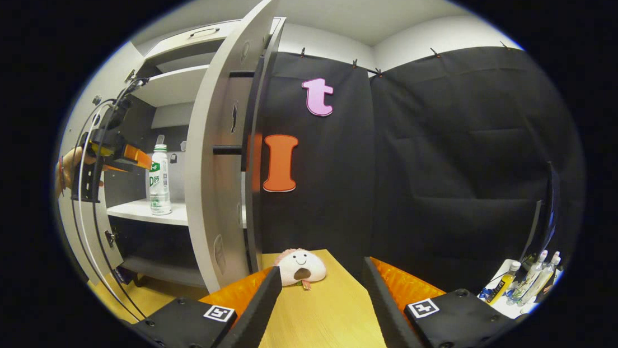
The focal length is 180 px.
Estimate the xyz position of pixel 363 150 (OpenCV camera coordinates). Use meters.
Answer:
(0.321, -0.162, 1.014)

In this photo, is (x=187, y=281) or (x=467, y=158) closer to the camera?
(x=187, y=281)

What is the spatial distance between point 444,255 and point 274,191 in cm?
95.5

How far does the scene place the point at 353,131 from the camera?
1.00 m

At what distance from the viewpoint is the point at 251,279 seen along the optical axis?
0.11 metres

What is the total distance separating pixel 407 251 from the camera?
81.4 centimetres

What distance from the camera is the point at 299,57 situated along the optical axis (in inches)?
35.88

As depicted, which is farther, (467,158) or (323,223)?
(323,223)

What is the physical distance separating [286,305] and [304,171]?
2.267 feet

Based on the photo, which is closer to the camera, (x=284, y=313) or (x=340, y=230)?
(x=284, y=313)

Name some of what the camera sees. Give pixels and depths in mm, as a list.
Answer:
- desk [316,324]: 349 mm

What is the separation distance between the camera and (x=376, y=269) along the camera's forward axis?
11.1 centimetres

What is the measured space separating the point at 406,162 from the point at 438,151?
0.20 meters

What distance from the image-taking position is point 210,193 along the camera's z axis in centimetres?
14.8

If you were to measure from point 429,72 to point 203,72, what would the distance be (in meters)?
1.09

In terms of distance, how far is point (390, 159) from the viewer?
38.66 inches

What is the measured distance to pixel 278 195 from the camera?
2.852ft

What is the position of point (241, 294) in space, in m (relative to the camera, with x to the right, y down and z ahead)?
(-0.046, 0.087, 0.085)
